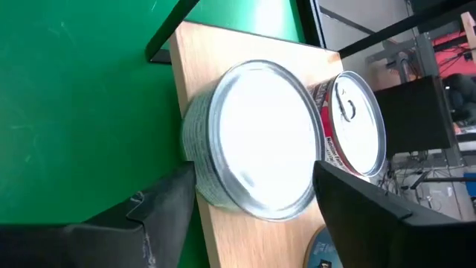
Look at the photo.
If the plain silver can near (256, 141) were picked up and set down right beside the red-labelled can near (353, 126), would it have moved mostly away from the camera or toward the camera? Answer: away from the camera
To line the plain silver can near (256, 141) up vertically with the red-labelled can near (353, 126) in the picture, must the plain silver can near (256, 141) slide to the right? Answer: yes
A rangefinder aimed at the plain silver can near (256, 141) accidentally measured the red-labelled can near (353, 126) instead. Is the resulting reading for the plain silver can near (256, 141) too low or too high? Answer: too high
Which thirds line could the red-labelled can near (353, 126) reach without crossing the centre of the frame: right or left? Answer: right
